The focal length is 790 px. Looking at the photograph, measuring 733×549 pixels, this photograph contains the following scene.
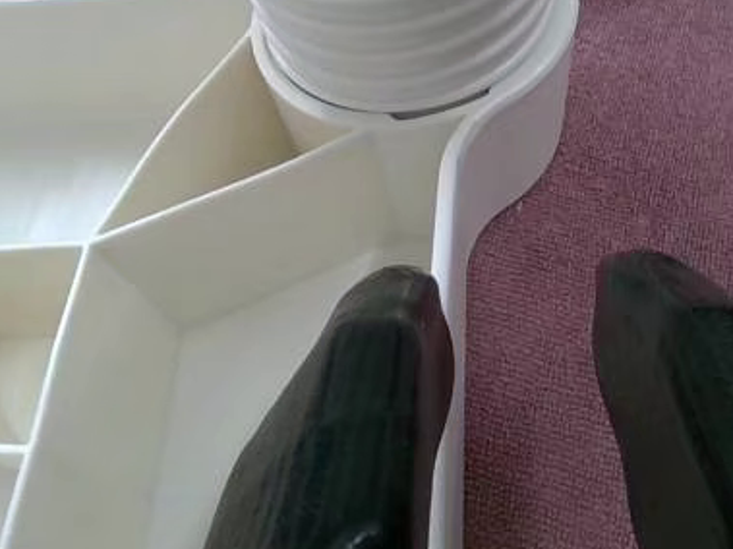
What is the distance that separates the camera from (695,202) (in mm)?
125

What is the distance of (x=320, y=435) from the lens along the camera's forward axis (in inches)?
2.41

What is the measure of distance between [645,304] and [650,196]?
0.049 metres

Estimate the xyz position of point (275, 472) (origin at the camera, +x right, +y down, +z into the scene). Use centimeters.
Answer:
(-0.7, 1.5, 6.2)

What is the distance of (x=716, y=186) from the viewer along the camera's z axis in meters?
0.127

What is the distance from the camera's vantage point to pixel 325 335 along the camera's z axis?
9.0 cm

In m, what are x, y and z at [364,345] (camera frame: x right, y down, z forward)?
(0.000, 0.006, 0.070)

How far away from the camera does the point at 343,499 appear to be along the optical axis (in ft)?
0.187

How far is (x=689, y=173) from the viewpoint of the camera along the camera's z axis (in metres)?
0.130

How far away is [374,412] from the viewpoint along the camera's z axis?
0.062 metres

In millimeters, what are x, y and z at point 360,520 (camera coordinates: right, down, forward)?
(0, 17, 56)

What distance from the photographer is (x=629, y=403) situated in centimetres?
9.1

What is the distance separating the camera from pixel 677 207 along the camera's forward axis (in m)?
0.124
